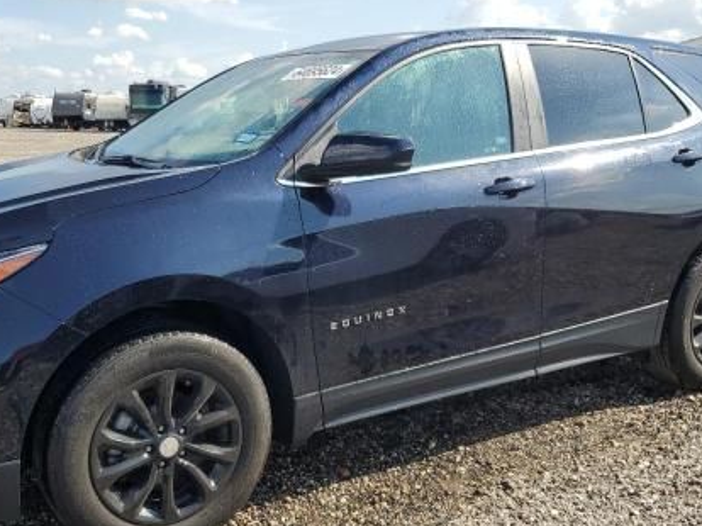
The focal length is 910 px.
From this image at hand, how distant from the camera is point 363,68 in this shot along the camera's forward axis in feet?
12.1

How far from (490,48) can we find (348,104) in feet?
2.82

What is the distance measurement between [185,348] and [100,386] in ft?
1.02

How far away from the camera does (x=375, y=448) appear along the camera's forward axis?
414 centimetres

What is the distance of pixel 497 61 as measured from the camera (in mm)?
4053

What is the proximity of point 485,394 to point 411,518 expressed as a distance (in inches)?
58.0

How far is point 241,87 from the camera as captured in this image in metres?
4.23

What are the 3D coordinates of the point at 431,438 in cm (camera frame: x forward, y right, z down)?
(425, 37, 82)

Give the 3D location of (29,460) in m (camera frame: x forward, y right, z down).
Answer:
(3.00, -1.08, 0.66)

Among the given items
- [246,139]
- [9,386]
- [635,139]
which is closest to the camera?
[9,386]

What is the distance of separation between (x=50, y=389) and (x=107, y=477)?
1.15ft

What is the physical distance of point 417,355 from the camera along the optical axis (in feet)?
11.9

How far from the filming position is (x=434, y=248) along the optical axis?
3608 millimetres

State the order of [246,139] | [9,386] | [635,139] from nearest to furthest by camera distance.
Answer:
[9,386] → [246,139] → [635,139]

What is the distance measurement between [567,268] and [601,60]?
110cm

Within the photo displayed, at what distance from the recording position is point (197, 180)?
321cm

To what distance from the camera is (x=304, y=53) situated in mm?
4281

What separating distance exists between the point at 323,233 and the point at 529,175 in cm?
108

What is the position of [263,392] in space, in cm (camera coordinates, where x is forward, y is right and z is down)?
(325, -31, 47)

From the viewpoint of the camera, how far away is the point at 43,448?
293 centimetres

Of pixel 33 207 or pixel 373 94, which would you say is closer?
pixel 33 207

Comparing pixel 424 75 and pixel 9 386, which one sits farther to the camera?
pixel 424 75

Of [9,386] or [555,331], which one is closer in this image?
[9,386]
